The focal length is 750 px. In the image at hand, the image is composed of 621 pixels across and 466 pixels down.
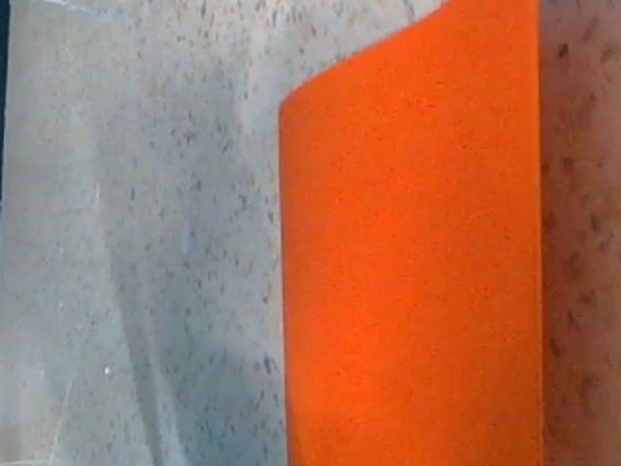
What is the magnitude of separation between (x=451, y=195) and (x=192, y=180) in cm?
13.9

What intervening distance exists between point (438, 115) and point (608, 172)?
0.031m

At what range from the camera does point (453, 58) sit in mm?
118

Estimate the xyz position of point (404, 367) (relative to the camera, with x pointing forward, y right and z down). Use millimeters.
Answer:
(125, 16, 23)

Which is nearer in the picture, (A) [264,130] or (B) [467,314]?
(B) [467,314]

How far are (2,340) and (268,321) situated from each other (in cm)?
48.6

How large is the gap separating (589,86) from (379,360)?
5.8cm

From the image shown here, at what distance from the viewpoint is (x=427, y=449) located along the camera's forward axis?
0.117m

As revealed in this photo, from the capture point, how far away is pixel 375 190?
13.7 cm

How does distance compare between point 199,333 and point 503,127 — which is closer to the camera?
point 503,127

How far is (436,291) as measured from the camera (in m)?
0.118

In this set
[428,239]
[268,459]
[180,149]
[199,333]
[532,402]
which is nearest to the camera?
[532,402]

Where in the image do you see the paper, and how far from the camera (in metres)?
(415, 331), 0.122 metres

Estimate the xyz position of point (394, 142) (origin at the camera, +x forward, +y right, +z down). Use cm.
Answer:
(13.2, 1.5, -1.6)

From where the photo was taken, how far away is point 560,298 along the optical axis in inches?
4.05

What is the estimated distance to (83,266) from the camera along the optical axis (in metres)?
0.368

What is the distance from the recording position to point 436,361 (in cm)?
11.6

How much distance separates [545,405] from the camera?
4.07 inches
